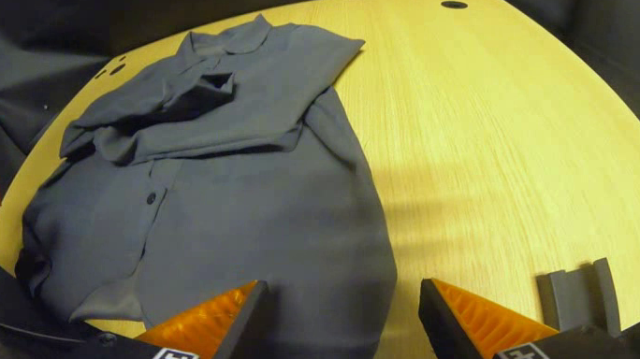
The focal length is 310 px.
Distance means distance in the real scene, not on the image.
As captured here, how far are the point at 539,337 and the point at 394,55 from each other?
1.237 ft

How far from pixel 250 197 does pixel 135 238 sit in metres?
0.127

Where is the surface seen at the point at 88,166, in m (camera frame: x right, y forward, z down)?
(-0.344, 0.346, -0.013)

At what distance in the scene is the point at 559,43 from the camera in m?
0.294

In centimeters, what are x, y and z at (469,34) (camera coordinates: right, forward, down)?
(22.1, 35.7, -24.4)

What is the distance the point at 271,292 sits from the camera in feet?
0.601

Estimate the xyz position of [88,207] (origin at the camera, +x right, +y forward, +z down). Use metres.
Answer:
(-0.288, 0.289, 0.045)

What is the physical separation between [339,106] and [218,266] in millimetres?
200

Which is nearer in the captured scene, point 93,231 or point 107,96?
point 93,231

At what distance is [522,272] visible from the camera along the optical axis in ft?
0.504

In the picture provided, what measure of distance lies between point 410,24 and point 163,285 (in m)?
0.517

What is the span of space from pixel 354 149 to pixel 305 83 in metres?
0.121

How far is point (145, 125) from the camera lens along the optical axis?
318 mm

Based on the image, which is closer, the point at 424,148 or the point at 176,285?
the point at 176,285

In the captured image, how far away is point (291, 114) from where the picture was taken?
282 millimetres

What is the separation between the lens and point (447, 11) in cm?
42.8

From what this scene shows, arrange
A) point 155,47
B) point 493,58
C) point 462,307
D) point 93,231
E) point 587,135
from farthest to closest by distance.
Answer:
point 155,47 > point 493,58 > point 93,231 > point 587,135 > point 462,307

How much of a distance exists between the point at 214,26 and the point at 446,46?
568 mm

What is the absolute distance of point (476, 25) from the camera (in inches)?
14.63

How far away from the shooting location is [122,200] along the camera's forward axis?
0.283 metres

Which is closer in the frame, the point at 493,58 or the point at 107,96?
the point at 493,58

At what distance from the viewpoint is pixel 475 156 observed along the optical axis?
0.725ft

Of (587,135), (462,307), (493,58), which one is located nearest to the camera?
(462,307)
